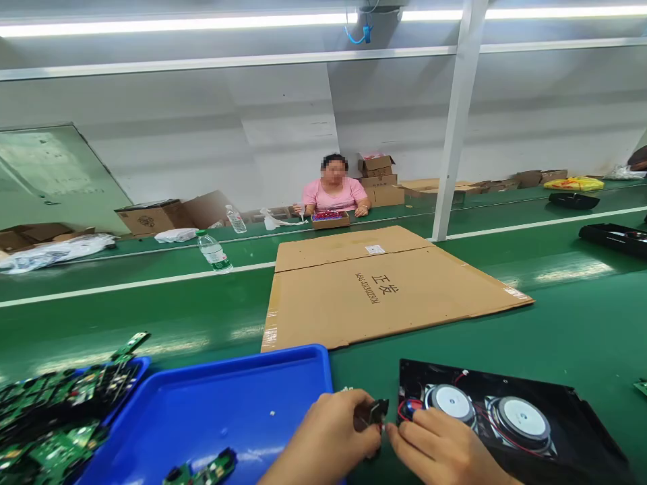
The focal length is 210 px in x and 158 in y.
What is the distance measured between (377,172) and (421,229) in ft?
7.488

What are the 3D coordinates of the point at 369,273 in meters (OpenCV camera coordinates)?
(0.148, 0.131, 0.667)

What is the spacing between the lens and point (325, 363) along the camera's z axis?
0.387 metres

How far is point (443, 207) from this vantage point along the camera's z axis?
0.775 metres

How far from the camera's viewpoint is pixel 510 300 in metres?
0.468

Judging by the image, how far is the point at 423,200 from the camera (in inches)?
54.09

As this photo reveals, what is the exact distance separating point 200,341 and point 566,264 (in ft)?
3.651

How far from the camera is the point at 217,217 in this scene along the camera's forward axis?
130.37 inches

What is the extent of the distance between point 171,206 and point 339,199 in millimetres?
2823

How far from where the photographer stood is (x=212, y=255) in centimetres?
137.4

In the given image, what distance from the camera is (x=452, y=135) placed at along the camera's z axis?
0.630 meters

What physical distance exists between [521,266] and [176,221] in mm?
4029

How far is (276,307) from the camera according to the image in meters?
0.582

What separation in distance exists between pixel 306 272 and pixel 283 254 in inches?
8.35

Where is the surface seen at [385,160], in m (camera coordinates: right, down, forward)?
(0.852, -1.474, 2.807)

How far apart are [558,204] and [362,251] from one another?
4.425 ft

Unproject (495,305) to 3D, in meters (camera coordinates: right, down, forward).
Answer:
(0.397, 0.193, 0.456)

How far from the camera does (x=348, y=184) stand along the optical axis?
1578 mm
